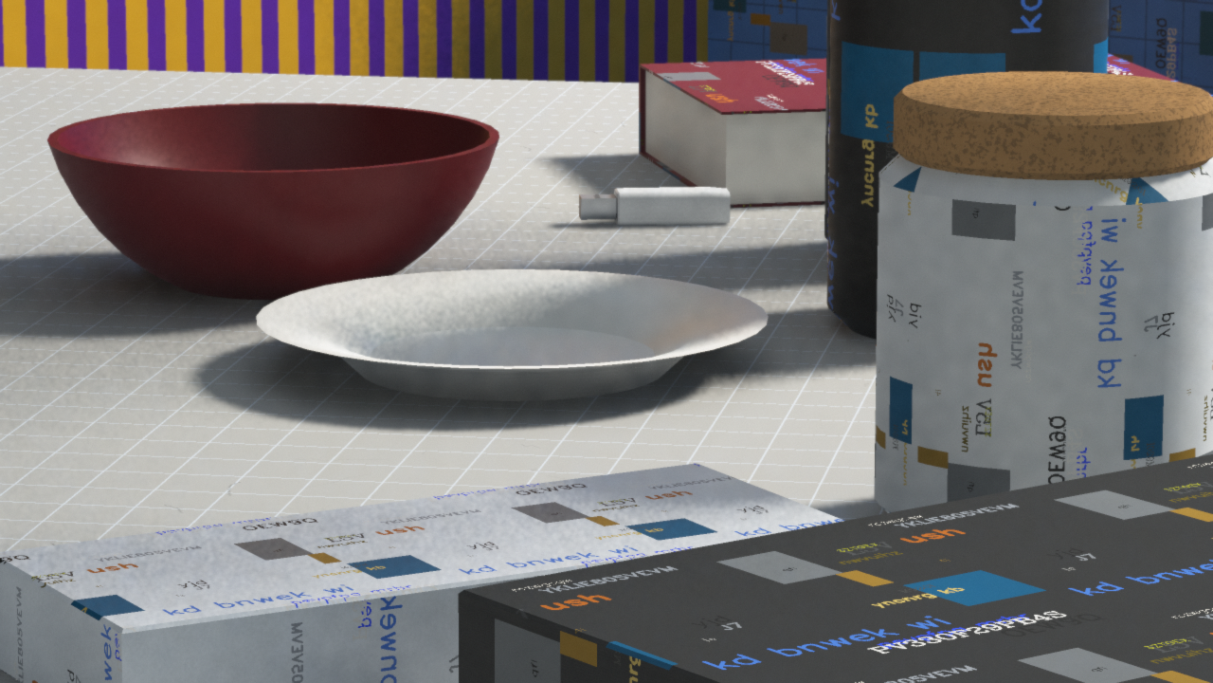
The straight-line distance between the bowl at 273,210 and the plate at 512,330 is 0.08 m.
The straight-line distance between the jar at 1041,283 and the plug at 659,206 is 0.46 m.
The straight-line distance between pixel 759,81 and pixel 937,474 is 0.55 m.
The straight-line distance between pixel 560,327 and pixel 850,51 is 0.11 m.
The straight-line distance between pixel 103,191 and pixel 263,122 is 0.12 m.
